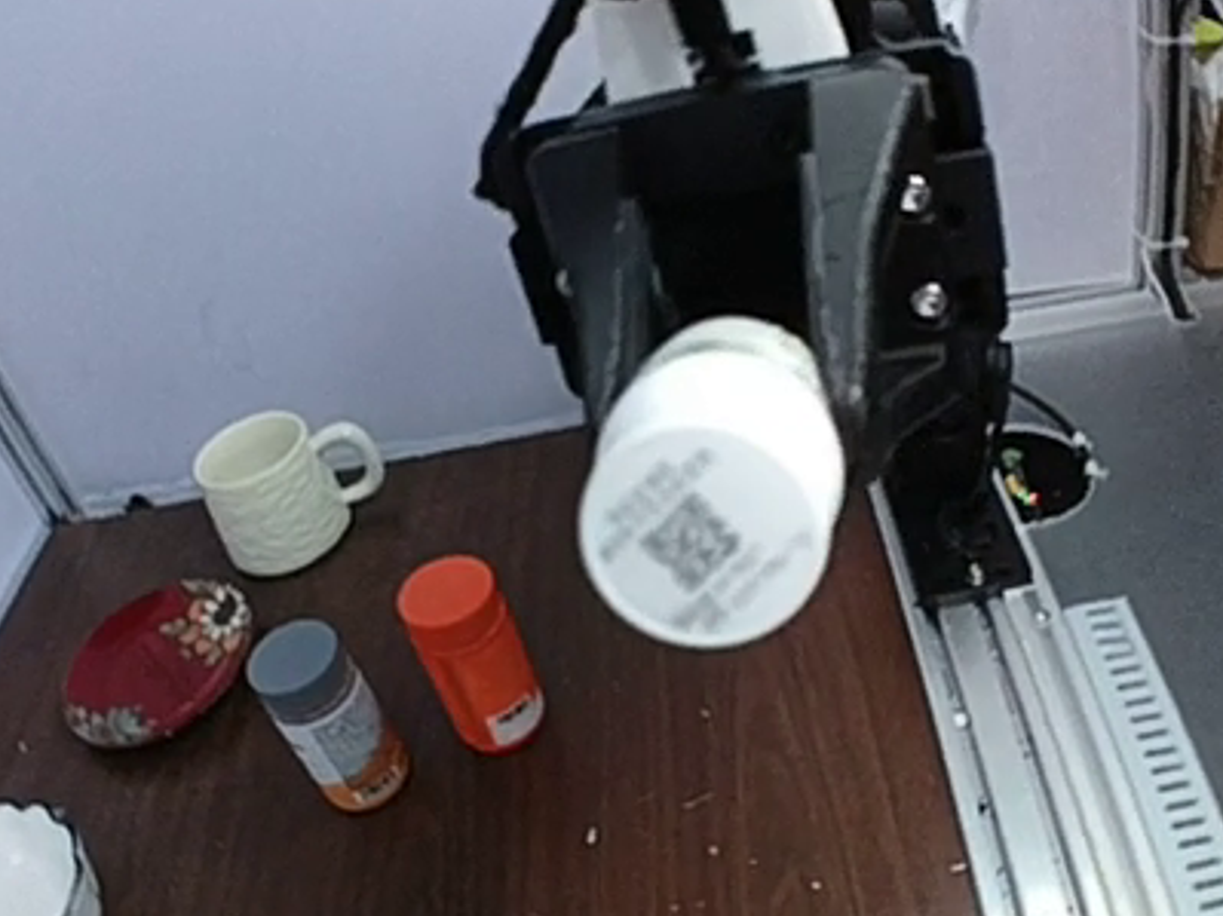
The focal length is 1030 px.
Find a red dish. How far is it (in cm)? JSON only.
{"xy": [160, 660], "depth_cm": 69.2}
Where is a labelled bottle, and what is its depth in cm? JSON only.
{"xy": [304, 675], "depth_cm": 49.5}
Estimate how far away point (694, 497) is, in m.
0.103
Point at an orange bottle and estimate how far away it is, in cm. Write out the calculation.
Location: (455, 614)
Edges: (430, 675), (520, 635)
Span in the image = √((520 - 430)² + (675 - 635)²) = 98 px
Real span ≈ 5.1 cm
Depth = focal length × real span / span in the image = 1030 × 5.1 / 98 = 53.6 cm
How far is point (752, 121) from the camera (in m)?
0.183
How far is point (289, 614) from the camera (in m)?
0.707
